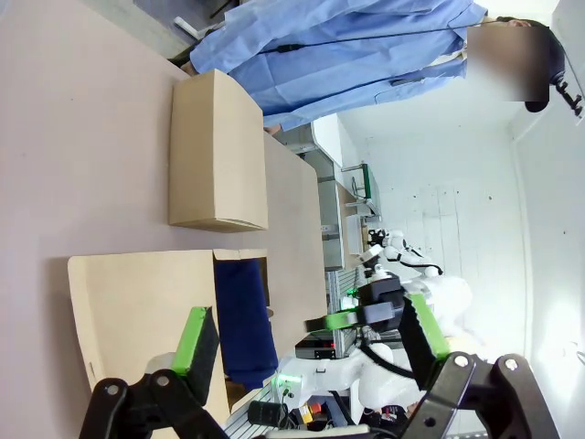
What's the camera's distance to the spot at (74, 356)? (Unit: centimeters) Round it. Don't use digits.
=> twenty-nine centimetres
What distance separates the smaller closed cardboard box seen at (215, 151) from the spot at (317, 308)? (Unit: centimeters) Round it. Don't use digits.
=> eighty centimetres
Work out how far the smaller closed cardboard box seen at (215, 151) is from the camera's viewpoint. (Unit: centimeters) Round it. Don't use digits.
=> forty-six centimetres
How far is the spot at (115, 125) located from the spot at (58, 395)? (Unit: centimeters) Round it. Don't use digits.
=> thirty-four centimetres
Tell me the depth offset from the spot at (58, 395) to the spot at (115, 125). (Unit: centimeters) Round it. Don't use digits.
=> thirteen centimetres
Quick check: how far is the spot at (491, 262) from the spot at (224, 35)? (Unit: centimeters) Round it. Don't use digits.
=> three hundred fifty-three centimetres
